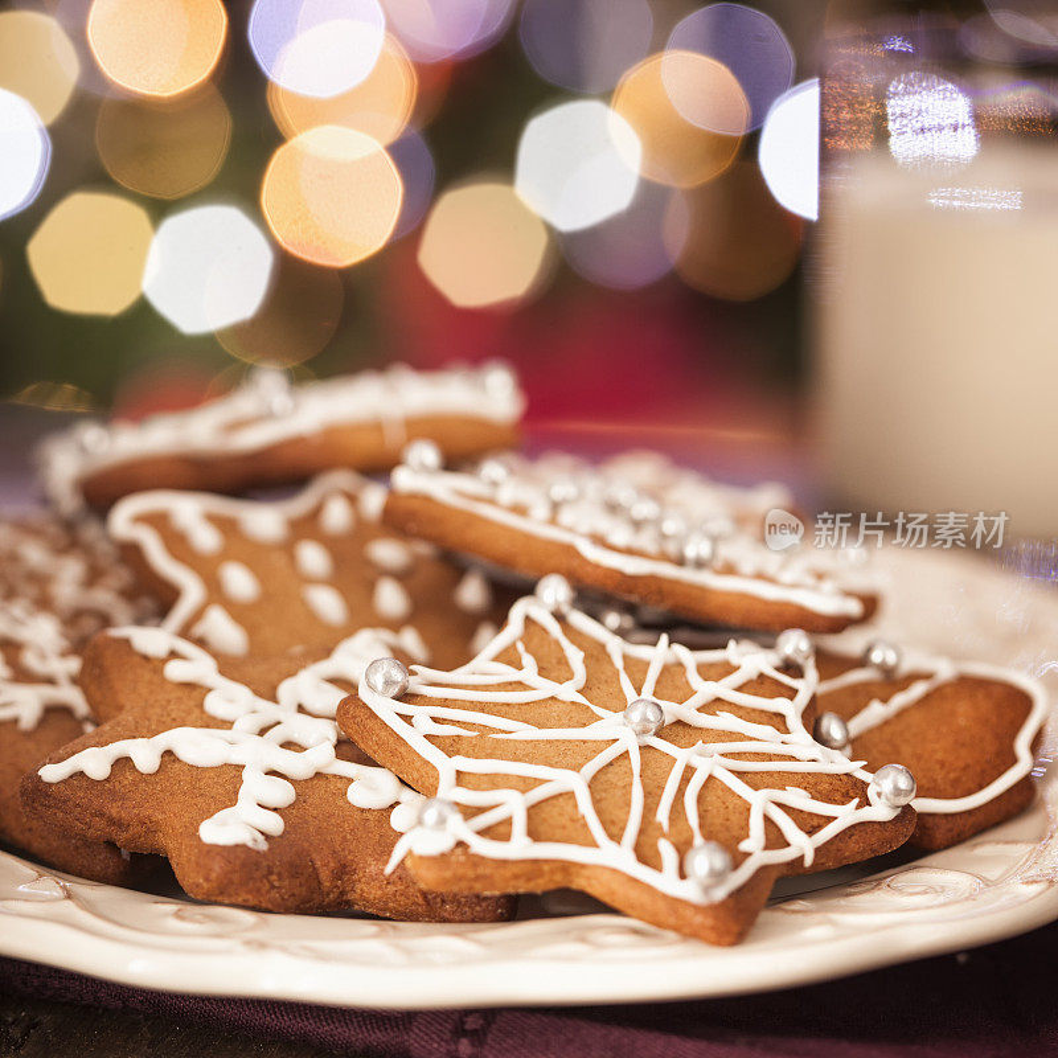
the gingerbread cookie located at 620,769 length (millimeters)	80
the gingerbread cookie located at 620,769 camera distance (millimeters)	235
